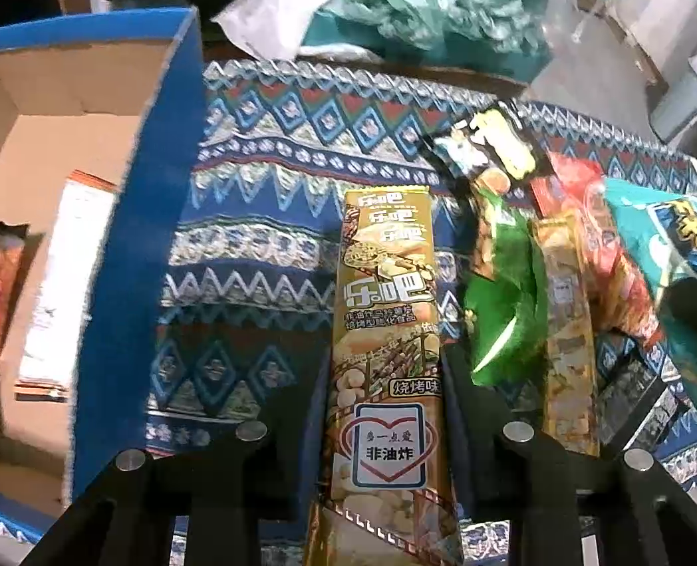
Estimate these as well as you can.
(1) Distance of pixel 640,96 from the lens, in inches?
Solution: 43.5 inches
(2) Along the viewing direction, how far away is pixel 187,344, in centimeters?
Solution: 24.0 centimeters
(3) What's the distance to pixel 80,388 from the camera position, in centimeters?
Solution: 13.2 centimeters
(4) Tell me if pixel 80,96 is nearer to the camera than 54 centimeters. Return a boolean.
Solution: True
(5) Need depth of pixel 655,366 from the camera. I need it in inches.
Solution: 12.1 inches
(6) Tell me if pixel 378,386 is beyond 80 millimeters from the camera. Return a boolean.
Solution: True
